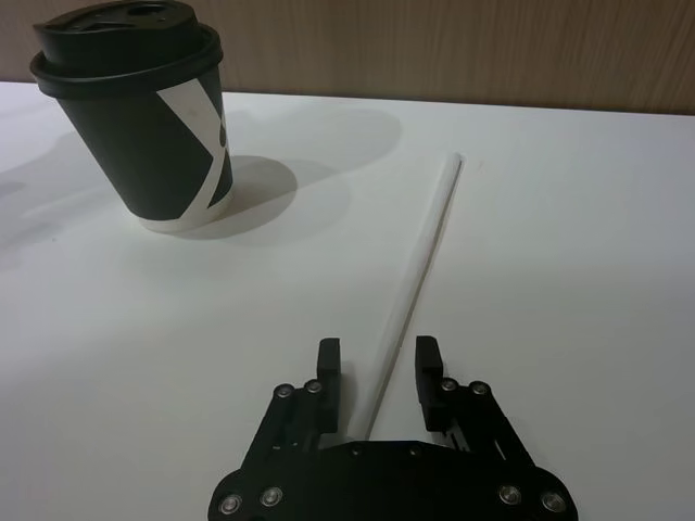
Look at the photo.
Operator: please estimate depth for the cup at (x=140, y=121)
(in centimetres)
Robot: 19.4 centimetres
Operator: I'm wondering how far the cup at (x=140, y=121) is from the point at (x=83, y=15). (in centimetres)
Robot: 7.0 centimetres
Operator: Which of the point at (x=621, y=96) and the point at (x=626, y=403) is at the greater distance from the camera?
Robot: the point at (x=621, y=96)
Operator: Of the point at (x=83, y=15) and the point at (x=219, y=378), which one is farther from the camera?
Robot: the point at (x=83, y=15)
